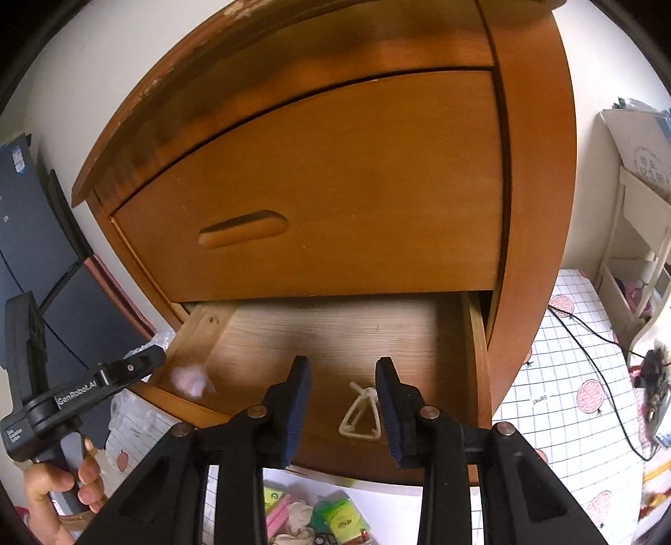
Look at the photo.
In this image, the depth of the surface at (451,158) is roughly 11 centimetres.
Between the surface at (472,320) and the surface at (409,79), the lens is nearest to the surface at (409,79).
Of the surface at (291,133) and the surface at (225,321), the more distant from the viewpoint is the surface at (225,321).
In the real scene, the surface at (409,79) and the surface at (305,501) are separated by 49 centimetres, point to point.
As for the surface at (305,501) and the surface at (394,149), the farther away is the surface at (305,501).
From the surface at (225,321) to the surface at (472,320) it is 35 centimetres.
